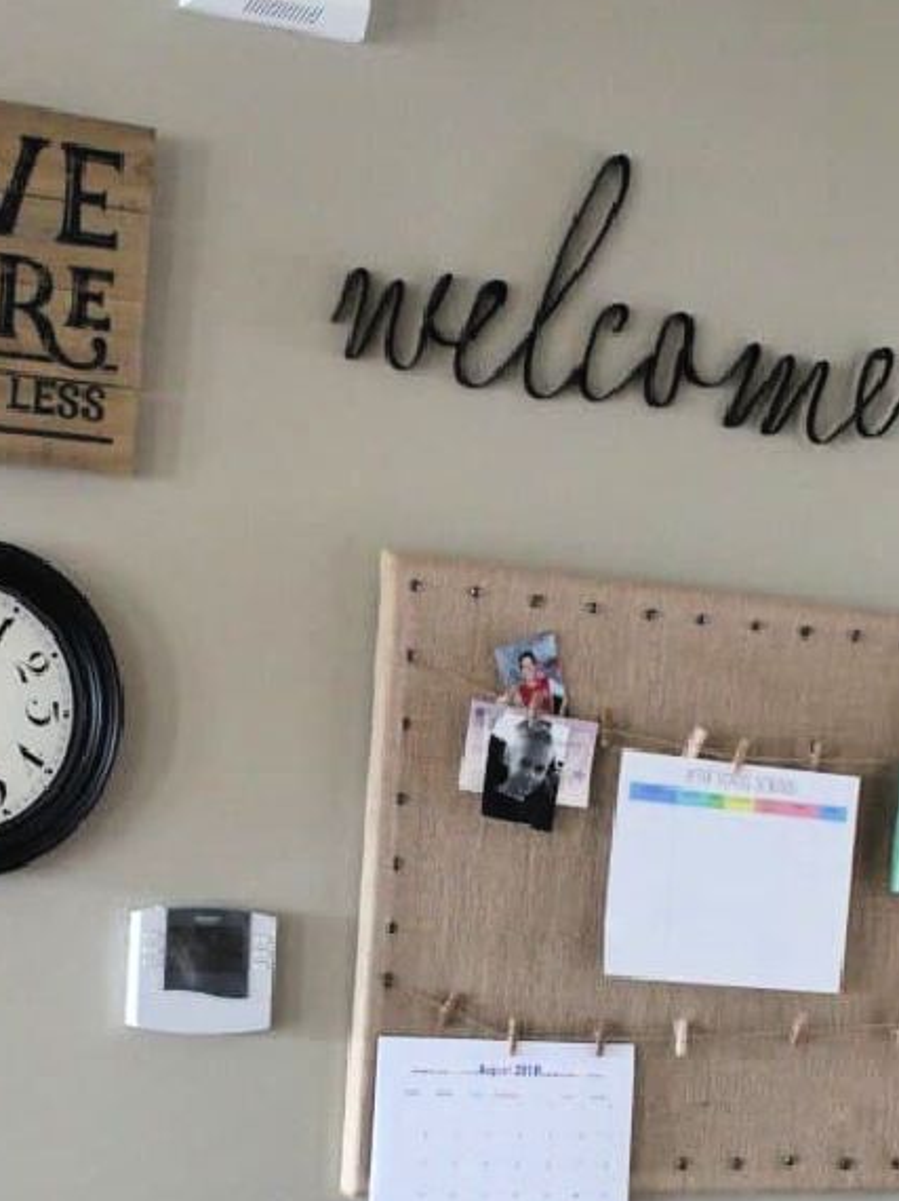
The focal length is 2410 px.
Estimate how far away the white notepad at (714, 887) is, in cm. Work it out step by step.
Opposite edges: (608, 863), (852, 887)
Actual span ≈ 24.4 cm
Apparent span = sqrt((852 - 608)^2 + (887 - 863)^2) = 245 px
Depth = focal length * actual span / apparent span = 2410 * 24.4 / 245 = 240.0 cm
